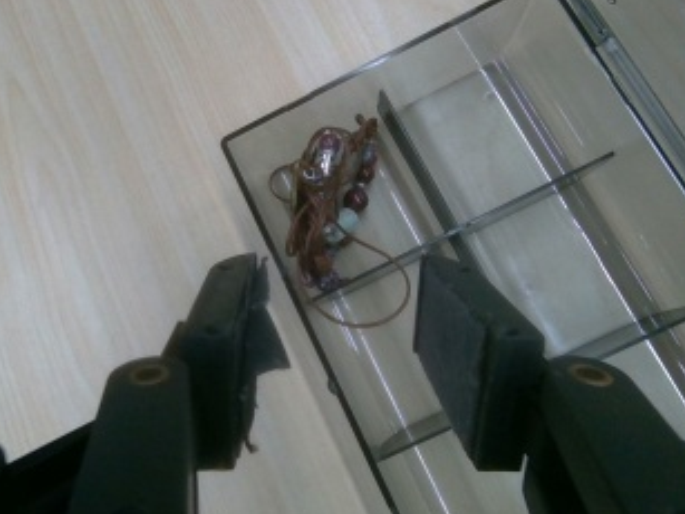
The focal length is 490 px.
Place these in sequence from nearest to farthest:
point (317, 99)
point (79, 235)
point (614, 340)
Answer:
1. point (317, 99)
2. point (614, 340)
3. point (79, 235)

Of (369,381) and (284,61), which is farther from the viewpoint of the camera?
(284,61)

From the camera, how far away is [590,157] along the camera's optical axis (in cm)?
20.2

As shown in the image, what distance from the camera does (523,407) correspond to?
7.6cm

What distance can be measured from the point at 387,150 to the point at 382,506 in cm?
14.2

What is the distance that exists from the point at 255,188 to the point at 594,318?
144 mm

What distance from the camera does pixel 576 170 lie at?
18.6 centimetres

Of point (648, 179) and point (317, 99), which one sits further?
point (648, 179)

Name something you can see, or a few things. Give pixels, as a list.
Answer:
- beaded bracelet (329, 202)

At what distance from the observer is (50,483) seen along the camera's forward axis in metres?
0.058

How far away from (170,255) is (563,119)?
173mm

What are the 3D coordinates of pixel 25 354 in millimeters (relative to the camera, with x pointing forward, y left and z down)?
(204, 142, 44)

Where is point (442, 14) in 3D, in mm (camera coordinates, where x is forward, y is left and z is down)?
(215, -43, -105)

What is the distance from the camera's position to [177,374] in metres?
0.066

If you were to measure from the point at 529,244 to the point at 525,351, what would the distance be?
0.136 m

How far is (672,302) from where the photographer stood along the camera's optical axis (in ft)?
0.634

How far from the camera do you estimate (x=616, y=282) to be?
19.5 centimetres

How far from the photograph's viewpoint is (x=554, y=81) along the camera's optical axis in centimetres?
20.7
